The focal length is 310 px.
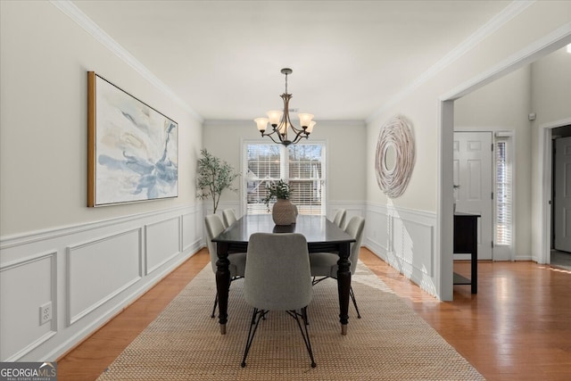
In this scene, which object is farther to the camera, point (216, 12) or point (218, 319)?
point (218, 319)

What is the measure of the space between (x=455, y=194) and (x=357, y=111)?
2059 millimetres

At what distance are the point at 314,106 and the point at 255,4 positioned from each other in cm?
286

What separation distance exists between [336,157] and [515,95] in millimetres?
2972

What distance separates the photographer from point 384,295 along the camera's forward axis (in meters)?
3.30

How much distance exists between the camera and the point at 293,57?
3062 millimetres

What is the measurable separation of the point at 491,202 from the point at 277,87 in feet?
12.2

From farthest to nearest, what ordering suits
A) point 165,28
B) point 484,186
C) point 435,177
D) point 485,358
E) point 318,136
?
point 318,136
point 484,186
point 435,177
point 165,28
point 485,358

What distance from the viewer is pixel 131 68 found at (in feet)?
10.3

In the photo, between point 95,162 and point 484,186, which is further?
point 484,186

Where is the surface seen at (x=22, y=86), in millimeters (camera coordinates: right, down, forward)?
(-1561, -615, 1828)

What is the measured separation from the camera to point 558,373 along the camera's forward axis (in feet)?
6.40

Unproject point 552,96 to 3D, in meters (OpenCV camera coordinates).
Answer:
(3.92, -1.37, 4.51)

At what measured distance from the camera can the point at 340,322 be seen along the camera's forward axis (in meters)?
2.52

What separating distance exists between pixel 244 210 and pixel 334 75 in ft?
10.9

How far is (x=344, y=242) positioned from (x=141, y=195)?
7.29 feet

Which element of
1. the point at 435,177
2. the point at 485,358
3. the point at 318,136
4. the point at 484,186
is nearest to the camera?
the point at 485,358

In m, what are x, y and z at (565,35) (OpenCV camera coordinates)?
(1.66, -0.92, 1.83)

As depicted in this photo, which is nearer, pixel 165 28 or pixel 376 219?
pixel 165 28

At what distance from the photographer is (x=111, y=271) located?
276 cm

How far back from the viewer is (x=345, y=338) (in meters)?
2.37

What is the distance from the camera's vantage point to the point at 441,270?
319 cm

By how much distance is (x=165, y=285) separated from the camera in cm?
365
